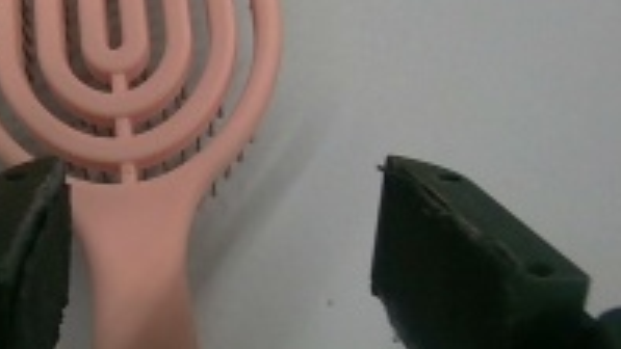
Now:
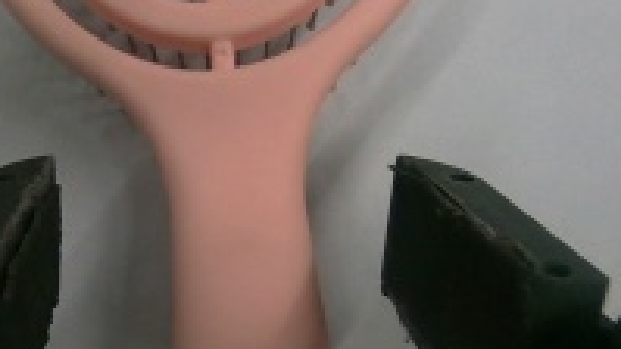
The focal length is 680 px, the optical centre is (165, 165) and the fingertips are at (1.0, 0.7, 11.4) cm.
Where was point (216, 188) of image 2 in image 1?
[122, 263]
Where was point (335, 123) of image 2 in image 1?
[220, 220]
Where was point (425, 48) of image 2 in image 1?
[285, 164]
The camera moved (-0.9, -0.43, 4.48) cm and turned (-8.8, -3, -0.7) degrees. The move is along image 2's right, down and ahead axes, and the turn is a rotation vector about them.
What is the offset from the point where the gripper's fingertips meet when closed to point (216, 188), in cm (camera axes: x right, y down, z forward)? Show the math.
Match in image 1: (122, 263)
Lens distortion: small
Without the rotation = (122, 263) rotated by (8.8, 3, 0.7) degrees = (157, 157)
Parallax in x = 157 − 216 = -59 px
Pixels from centre = 157 − 165 = -8 px
Depth = (focal length × move right − pixels from centre × move ahead) ÷ parallax = (680 × (-0.9) − (-8) × 4.48) ÷ (-59) = (-612 − (-35.84)) ÷ (-59) = -576.16 ÷ (-59) = 9.8 cm
Right of the camera = (x − centre x) × depth ÷ focal length = (216 − 165) × 9.8 ÷ 680 = 0.7 cm
Down from the camera = (y − centre y) × depth ÷ focal length = (188 − 165) × 9.8 ÷ 680 = 0.3 cm
Offset = (right, down, depth) − fingertips = (0.7, 0.3, 9.8) − (1.0, 0.7, 11.4) = (-0.3, -0.4, -1.6) cm
Between the fingers? yes
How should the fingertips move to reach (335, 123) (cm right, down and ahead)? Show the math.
Match in image 1: (220, 220)
Lens distortion: small
Without the rotation = (220, 220) rotated by (8.8, 3, 0.7) degrees = (256, 116)
Parallax in x = 256 − 335 = -79 px
Pixels from centre = 256 − 165 = 91 px
Depth = (focal length × move right − pixels from centre × move ahead) ÷ parallax = (680 × (-0.9) − 91 × 4.48) ÷ (-79) = (-612 − 407.68) ÷ (-79) = -1019.68 ÷ (-79) = 12.9 cm
Right of the camera = (x − centre x) × depth ÷ focal length = (335 − 165) × 12.9 ÷ 680 = 3.2 cm
Down from the camera = (y − centre y) × depth ÷ focal length = (123 − 165) × 12.9 ÷ 680 = -0.8 cm
Offset = (right, down, depth) − fingertips = (3.2, -0.8, 12.9) − (1.0, 0.7, 11.4) = (2.2, -1.5, 1.5) cm
Between the fingers? no
